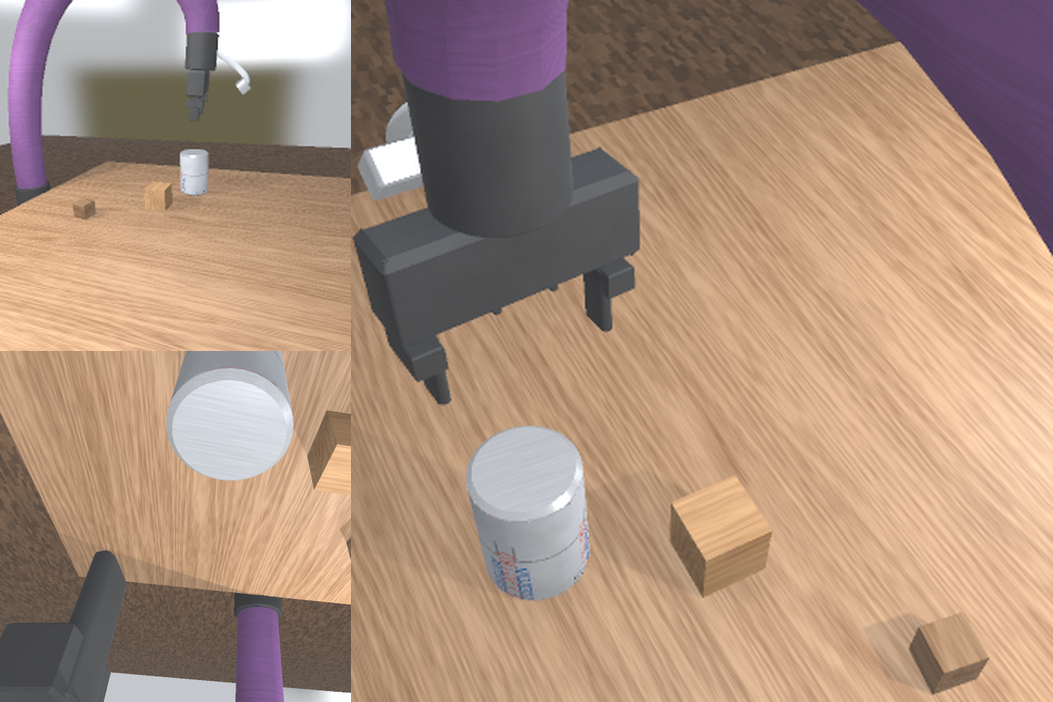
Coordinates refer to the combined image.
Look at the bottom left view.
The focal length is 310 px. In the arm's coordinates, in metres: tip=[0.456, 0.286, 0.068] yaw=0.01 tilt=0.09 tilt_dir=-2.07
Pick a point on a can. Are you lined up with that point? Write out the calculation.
Can: at (230, 413)
Going straight down, the gripper lands at: (251, 426)
Error right in the picture ≈ -0.012 m
Error up in the picture ≈ 0.008 m
Picture right, in the arm's axes = (cos(yaw), sin(yaw)) = (cos(0.01), sin(0.01)) = (1.000, 0.010)
Picture up, in the arm's axes = (-sin(yaw), cos(yaw)) = (-0.010, 1.000)
Move = error right × picture right + error up × picture up = -0.012 × (1.000, 0.010) + 0.008 × (-0.010, 1.000) = (-0.012, 0.008) m
Target = tip + move = (0.456, 0.286) + (-0.012, 0.008) = (0.444, 0.294) m
Length of the move = √((-0.012)² + 0.008²) = 0.014 m
Lined up (within 0.02 m)? 0.014 < 0.02, so yes
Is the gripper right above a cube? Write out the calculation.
Cube: at (349, 454)
Going straight down, the gripper lands at: (251, 426)
Error right in the picture ≈ 0.084 m
Error up in the picture ≈ -0.062 m
Picture right, in the arm's axes = (cos(yaw), sin(yaw)) = (cos(0.01), sin(0.01)) = (1.000, 0.010)
Picture up, in the arm's axes = (-sin(yaw), cos(yaw)) = (-0.010, 1.000)
Move = error right × picture right + error up × picture up = 0.084 × (1.000, 0.010) + (-0.062) × (-0.010, 1.000) = (0.085, -0.061) m
Target = tip + move = (0.456, 0.286) + (0.085, -0.061) = (0.541, 0.225) m
Length of the move = √(0.085² + (-0.061)²) = 0.105 m
Lined up (within 0.02 m)? 0.105 ≥ 0.02, so no
